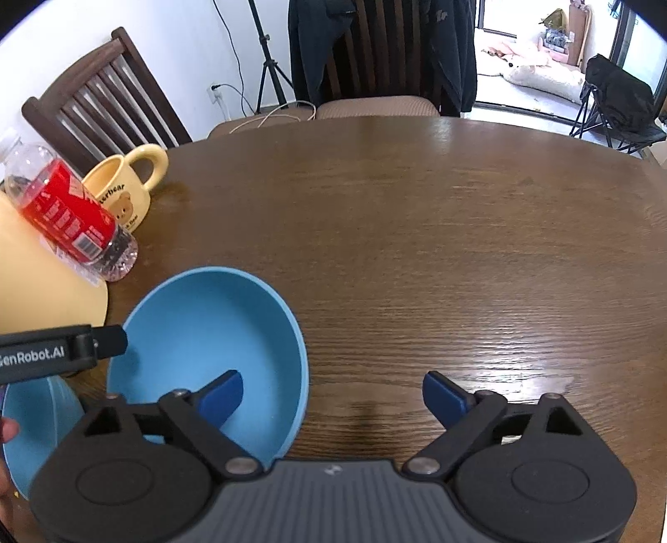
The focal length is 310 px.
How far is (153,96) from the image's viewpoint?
71.6 cm

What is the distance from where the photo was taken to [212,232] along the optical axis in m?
0.309

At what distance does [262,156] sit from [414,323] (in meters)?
0.271

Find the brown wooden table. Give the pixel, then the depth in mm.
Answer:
(417,233), 274 mm

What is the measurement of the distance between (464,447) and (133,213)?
0.405 m

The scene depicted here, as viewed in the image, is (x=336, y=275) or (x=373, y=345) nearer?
(x=373, y=345)

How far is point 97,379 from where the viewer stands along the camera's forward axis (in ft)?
0.798

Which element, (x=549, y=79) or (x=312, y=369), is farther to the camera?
(x=549, y=79)

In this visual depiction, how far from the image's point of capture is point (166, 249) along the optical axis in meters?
0.310

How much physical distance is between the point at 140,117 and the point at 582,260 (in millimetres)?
1023

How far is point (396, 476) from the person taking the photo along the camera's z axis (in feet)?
0.162

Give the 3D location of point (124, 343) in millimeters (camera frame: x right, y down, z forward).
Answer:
(-129, 41, 155)

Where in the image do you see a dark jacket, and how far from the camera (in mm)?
(453, 52), 706 mm

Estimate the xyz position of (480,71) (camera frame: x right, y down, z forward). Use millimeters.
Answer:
(1132, -1601, 1866)

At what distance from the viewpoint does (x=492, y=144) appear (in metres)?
0.328

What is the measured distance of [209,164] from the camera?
37.6 centimetres

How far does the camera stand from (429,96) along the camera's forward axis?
0.865 m

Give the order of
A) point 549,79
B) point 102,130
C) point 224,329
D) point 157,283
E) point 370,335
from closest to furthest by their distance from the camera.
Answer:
point 224,329 < point 370,335 < point 157,283 < point 102,130 < point 549,79

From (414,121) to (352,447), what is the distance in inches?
14.72
